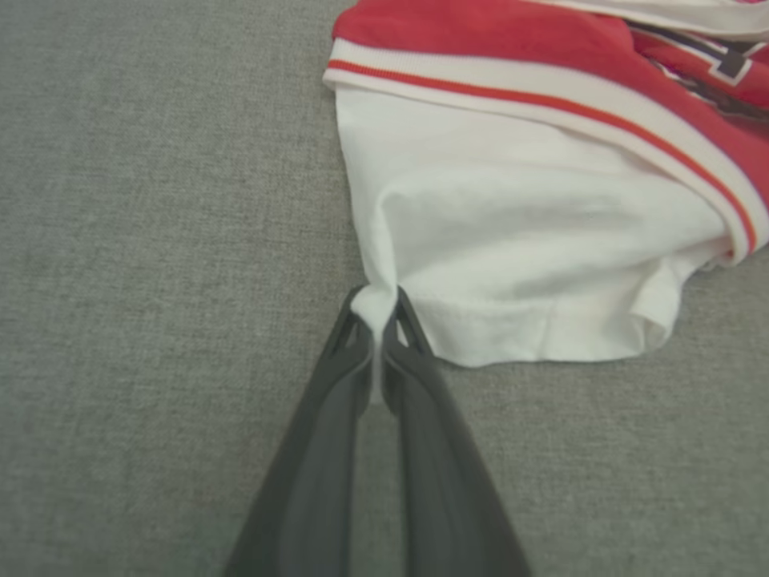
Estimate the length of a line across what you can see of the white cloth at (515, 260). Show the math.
Real size ≈ 7.4 cm
Endpoints: (496, 362), (541, 124)
Apparent size = sqrt((541 - 496)^2 + (362 - 124)^2) = 242 px
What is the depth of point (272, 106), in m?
0.14
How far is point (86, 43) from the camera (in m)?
0.15
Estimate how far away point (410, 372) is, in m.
0.07
